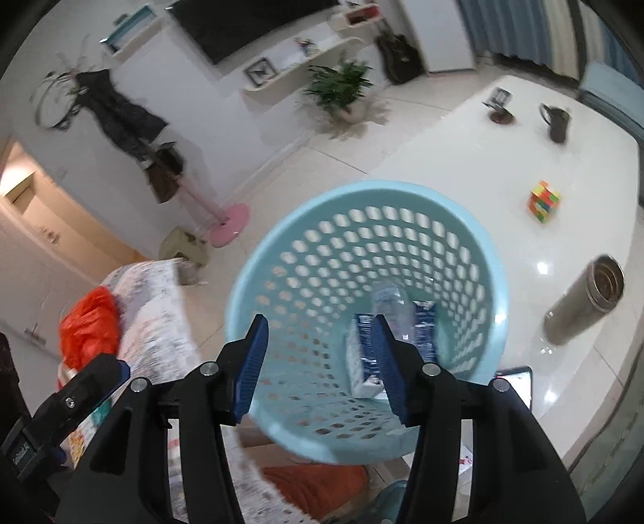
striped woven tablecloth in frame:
No.
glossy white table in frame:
Yes.
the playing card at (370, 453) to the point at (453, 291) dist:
Can't see any playing card.
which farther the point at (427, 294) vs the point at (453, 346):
The point at (427, 294).
